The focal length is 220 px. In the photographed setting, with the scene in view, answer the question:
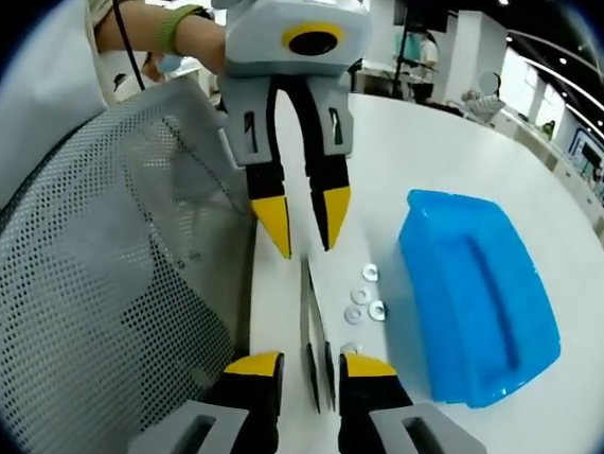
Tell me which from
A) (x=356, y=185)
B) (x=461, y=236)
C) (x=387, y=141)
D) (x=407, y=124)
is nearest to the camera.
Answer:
(x=461, y=236)

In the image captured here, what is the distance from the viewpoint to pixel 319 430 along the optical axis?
0.095 meters

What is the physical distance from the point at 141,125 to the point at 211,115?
0.278 feet

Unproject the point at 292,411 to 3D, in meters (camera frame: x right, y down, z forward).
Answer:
(-0.007, 0.114, 0.105)

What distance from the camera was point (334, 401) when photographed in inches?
4.30

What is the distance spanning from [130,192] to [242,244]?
0.120 m

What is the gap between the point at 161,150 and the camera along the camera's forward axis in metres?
0.154

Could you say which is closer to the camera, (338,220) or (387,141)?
(338,220)

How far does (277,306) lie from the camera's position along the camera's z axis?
6.16 inches

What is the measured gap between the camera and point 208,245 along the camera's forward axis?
7.35 inches

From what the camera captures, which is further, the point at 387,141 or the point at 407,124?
the point at 407,124

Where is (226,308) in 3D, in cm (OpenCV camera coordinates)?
(-6.7, 6.9, 17.7)

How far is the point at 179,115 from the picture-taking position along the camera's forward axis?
6.63 inches

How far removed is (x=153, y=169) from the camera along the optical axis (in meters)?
0.148

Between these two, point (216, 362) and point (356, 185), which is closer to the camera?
point (216, 362)

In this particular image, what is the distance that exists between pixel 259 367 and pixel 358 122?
447 millimetres

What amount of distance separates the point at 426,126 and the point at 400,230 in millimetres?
401

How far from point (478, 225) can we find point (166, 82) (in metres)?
0.342

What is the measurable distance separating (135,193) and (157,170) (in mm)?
28

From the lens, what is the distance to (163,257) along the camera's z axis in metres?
0.150

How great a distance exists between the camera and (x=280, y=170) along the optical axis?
134 mm

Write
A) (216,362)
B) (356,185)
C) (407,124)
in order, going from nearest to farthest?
(216,362), (356,185), (407,124)

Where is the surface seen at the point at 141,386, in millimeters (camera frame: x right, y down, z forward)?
(-120, 112, 99)
